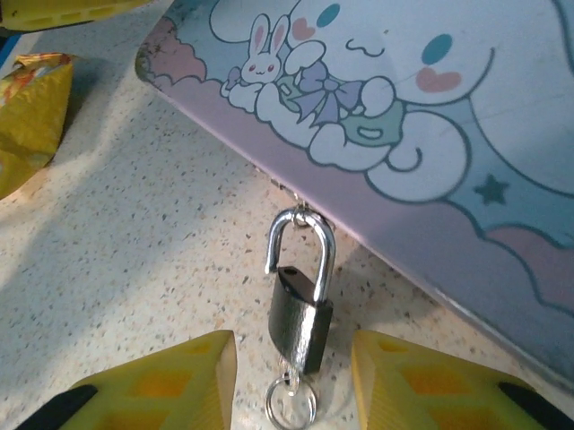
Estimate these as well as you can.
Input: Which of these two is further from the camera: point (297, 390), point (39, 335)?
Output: point (39, 335)
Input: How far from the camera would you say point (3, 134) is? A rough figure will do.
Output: approximately 260 millimetres
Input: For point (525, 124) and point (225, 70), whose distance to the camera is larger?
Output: point (225, 70)
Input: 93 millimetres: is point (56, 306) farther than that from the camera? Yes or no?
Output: yes
